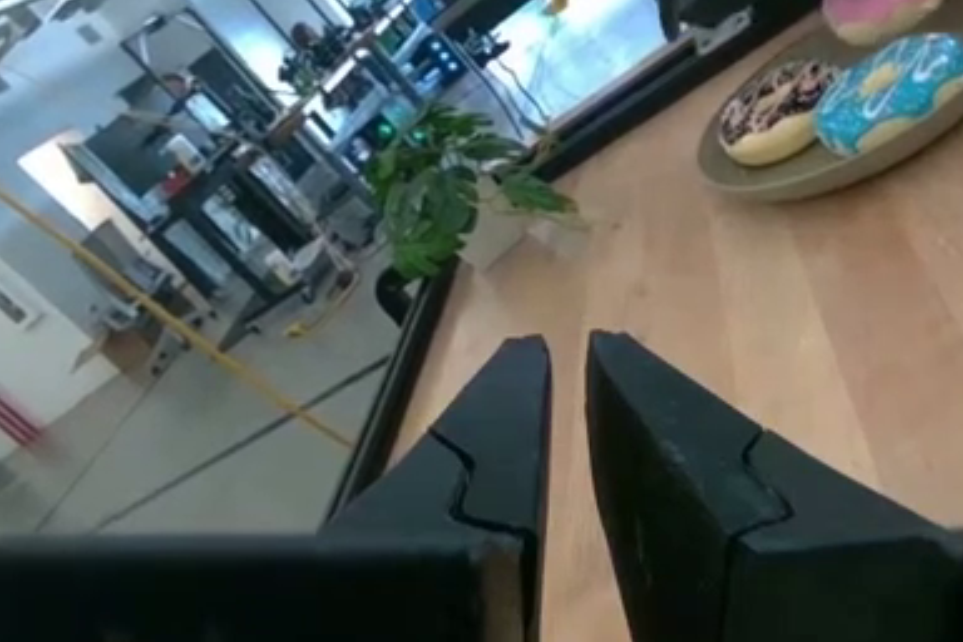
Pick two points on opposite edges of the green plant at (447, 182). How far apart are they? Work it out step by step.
Physical size ≈ 12.7 cm
Endpoints: (381, 212), (525, 147)
Size in pixels = sqrt((525 - 381)^2 + (212 - 147)^2) = 158 px
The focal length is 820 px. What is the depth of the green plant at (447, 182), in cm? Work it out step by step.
Depth = focal length * physical size / size in pixels = 820 * 12.7 / 158 = 65.9 cm
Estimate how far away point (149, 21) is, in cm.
423.5
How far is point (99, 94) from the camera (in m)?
4.138
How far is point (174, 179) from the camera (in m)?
3.931
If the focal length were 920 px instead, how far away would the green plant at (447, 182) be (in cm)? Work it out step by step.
Depth = focal length * physical size / size in pixels = 920 * 12.7 / 158 = 73.9 cm
